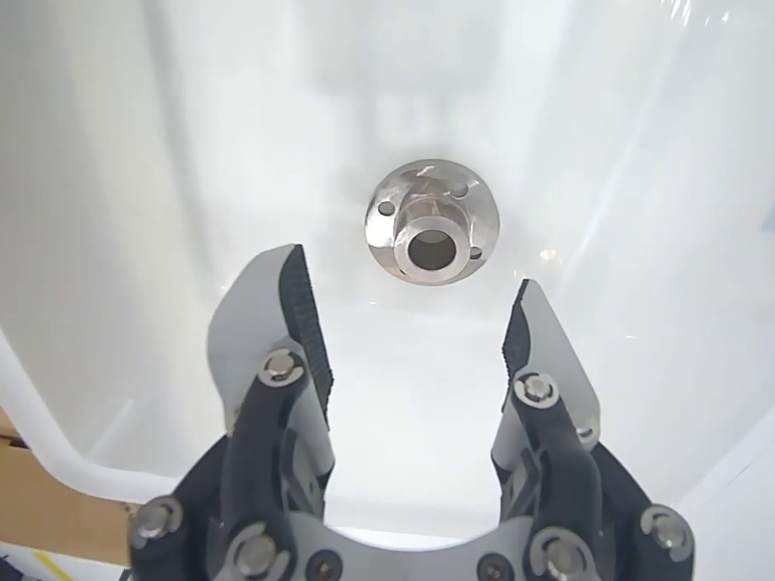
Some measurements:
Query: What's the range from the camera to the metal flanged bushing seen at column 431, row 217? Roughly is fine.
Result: approximately 15 cm
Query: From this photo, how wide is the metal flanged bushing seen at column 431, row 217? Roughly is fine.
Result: approximately 5 cm
